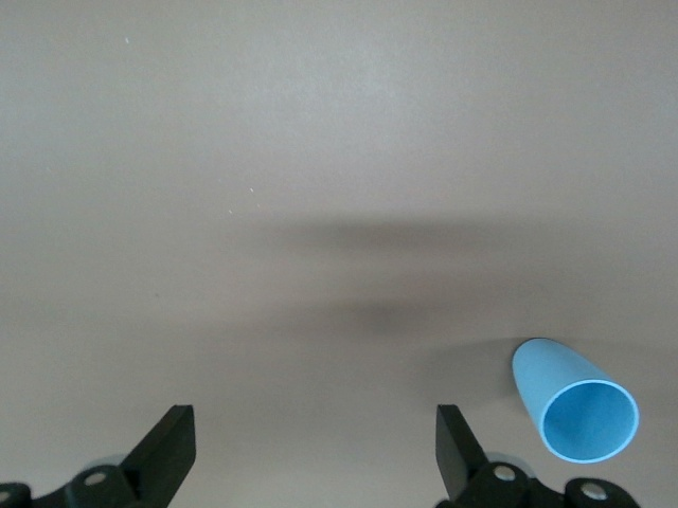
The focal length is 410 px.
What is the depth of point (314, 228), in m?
0.41
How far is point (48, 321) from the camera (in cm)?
44.6
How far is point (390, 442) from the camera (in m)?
0.47
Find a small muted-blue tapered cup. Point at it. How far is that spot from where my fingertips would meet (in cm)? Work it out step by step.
Where the fingertips would meet: pixel (316, 413), depth ≈ 16.4 cm
Small muted-blue tapered cup: pixel (585, 415), depth ≈ 38.6 cm
Ahead = object depth − fingertip depth = 38.6 − 16.4 = 22.2 cm
Right of the fingertips ≈ 24.1 cm
Down from the fingertips ≈ 8.7 cm
Total distance = √(ahead² + right² + down²) = √(22.2² + 24.1² + 8.7²) = 33.9 cm
